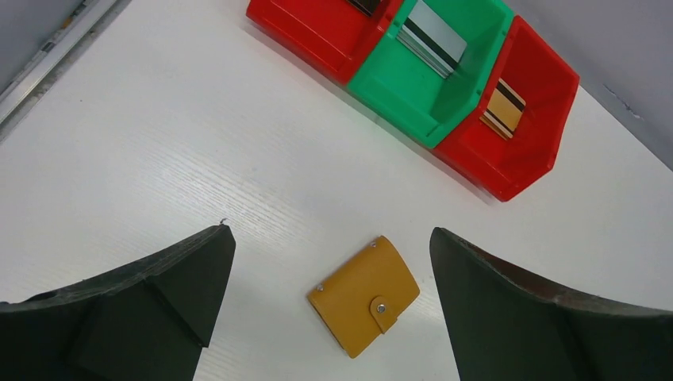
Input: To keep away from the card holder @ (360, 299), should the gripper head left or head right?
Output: Left.
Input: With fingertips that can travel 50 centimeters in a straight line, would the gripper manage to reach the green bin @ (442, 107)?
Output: Yep.
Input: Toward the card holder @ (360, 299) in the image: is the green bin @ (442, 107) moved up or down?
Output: Down.
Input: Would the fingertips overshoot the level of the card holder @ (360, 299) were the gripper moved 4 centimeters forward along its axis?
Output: Nope.
